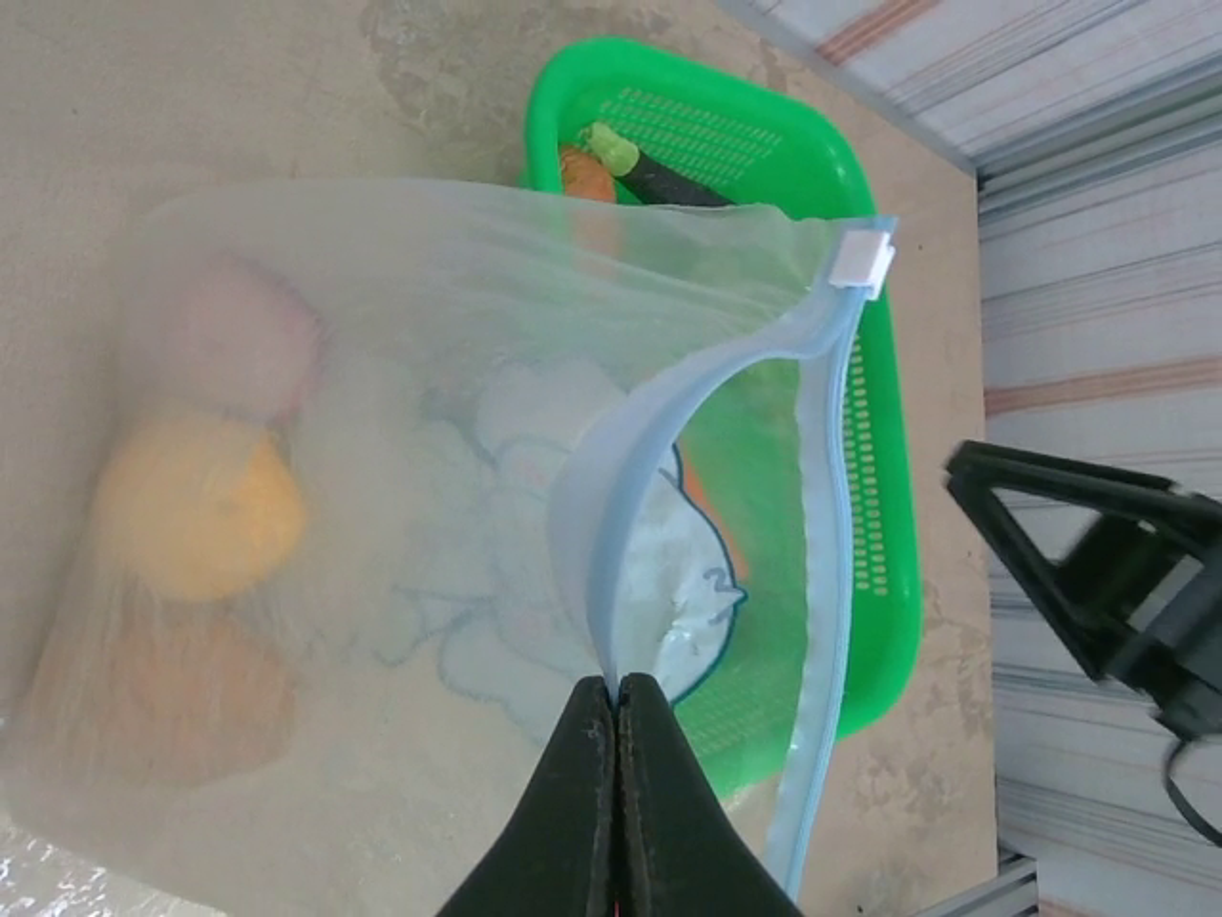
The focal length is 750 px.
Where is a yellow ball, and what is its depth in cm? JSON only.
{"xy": [197, 507], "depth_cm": 31.0}
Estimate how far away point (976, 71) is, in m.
0.691
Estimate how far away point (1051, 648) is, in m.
0.750
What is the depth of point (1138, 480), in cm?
23.7
